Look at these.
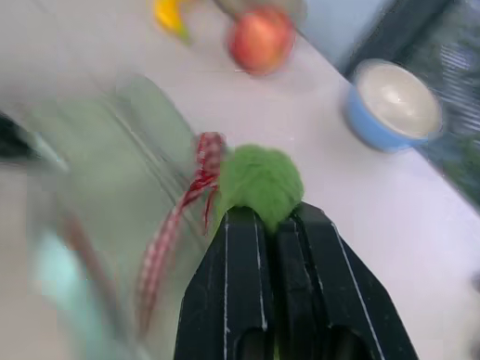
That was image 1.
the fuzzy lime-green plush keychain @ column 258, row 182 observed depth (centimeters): 9.1
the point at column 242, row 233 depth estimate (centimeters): 7.6
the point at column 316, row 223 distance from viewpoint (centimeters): 7.8
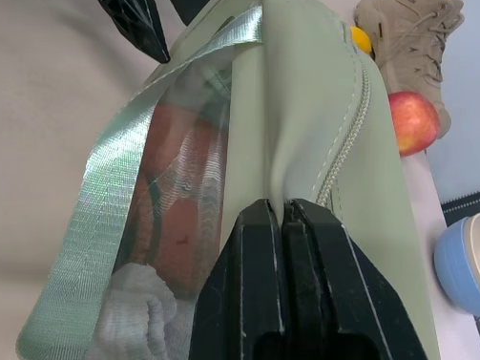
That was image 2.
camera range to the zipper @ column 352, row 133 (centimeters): 11.7
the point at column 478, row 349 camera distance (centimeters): 44.3
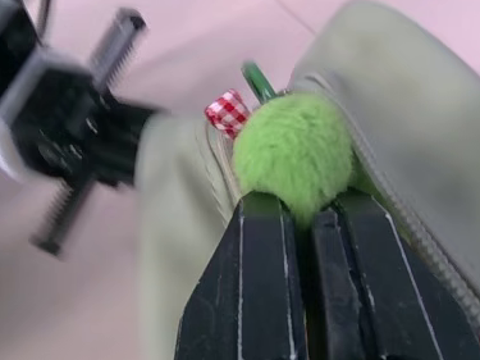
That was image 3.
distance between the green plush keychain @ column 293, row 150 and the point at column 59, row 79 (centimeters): 16.2
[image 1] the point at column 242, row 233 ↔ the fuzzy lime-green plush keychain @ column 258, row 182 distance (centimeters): 1.8
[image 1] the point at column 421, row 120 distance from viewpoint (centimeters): 50.6
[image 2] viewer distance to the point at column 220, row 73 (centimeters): 15.5
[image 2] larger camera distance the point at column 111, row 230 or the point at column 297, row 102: point at column 111, row 230
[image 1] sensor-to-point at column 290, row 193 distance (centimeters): 9.1
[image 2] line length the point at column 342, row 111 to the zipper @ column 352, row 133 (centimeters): 0.7
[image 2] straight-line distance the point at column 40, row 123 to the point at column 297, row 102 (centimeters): 17.8
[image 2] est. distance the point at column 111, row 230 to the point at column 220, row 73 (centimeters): 7.6
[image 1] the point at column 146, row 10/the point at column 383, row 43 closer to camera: point at column 146, row 10
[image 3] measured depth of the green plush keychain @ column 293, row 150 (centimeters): 8.8
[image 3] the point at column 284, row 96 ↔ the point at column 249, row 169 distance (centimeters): 1.9
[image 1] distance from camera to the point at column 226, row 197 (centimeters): 9.3
